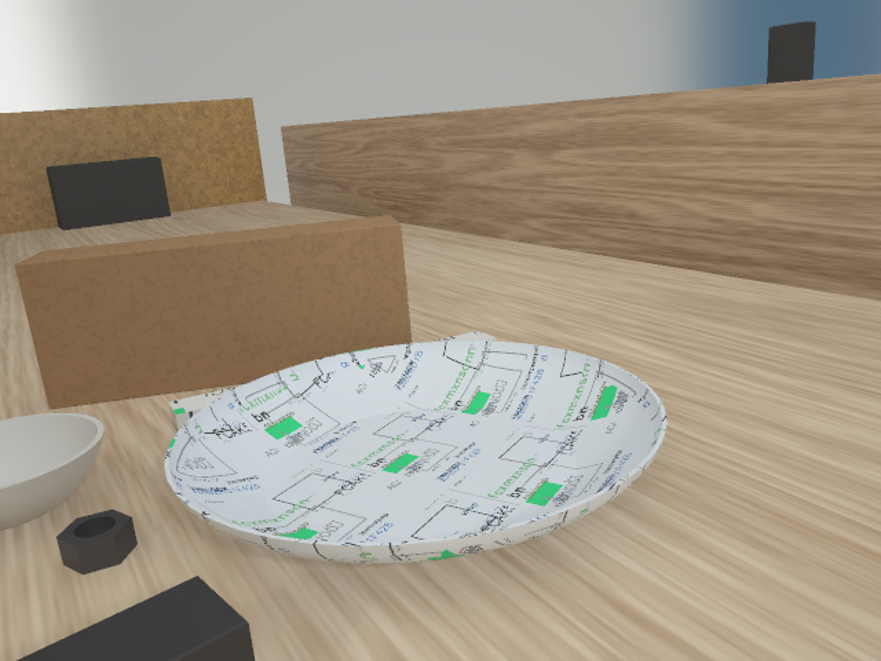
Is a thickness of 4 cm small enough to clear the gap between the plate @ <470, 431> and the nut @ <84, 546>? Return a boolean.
False
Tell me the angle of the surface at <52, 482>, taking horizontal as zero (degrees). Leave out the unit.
64
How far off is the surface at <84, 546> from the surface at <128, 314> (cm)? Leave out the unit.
22
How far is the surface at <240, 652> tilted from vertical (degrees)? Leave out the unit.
0
